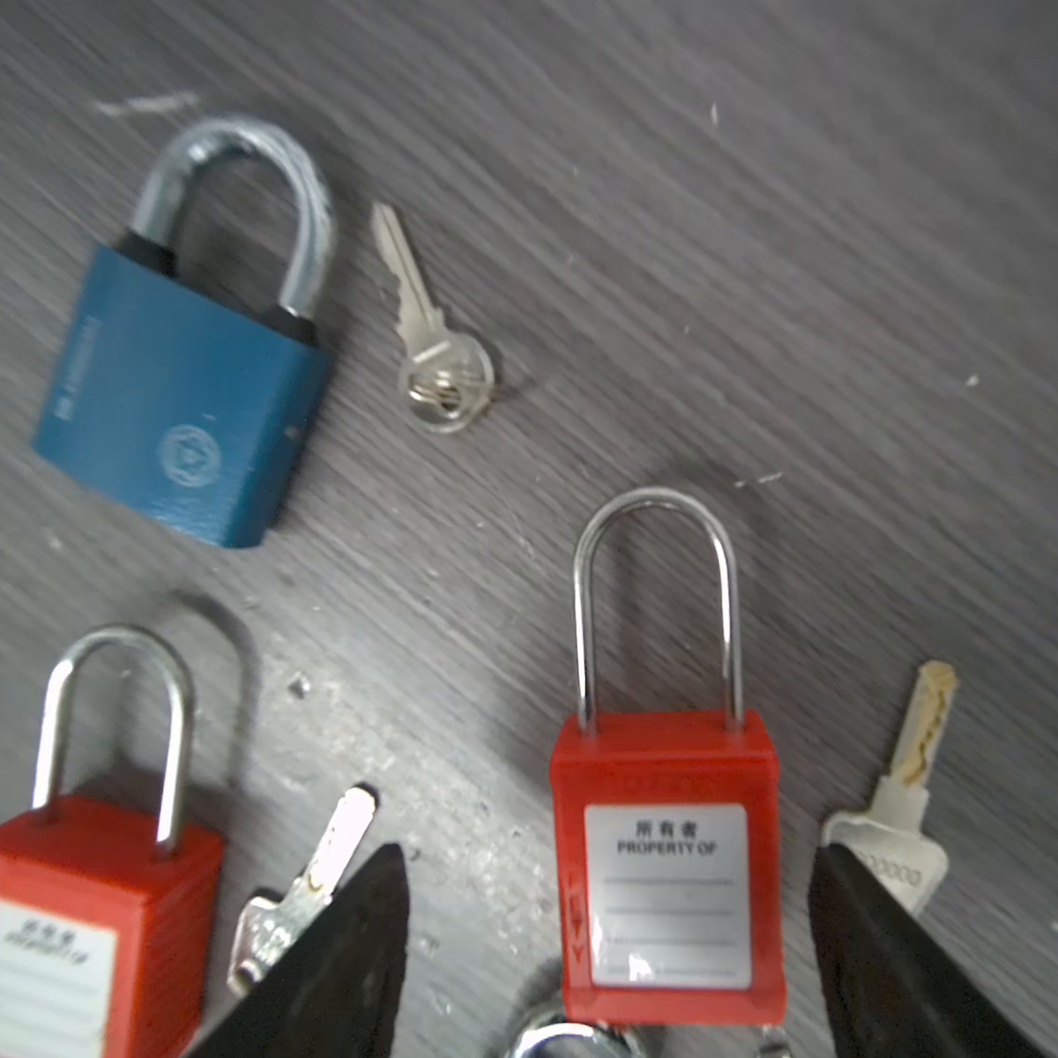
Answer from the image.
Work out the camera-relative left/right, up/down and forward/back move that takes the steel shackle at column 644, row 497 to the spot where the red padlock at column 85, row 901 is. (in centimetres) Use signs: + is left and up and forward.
(10, -7, 0)
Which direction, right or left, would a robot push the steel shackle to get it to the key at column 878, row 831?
right
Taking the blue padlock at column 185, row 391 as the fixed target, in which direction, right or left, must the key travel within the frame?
left
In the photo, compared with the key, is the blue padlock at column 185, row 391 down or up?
up
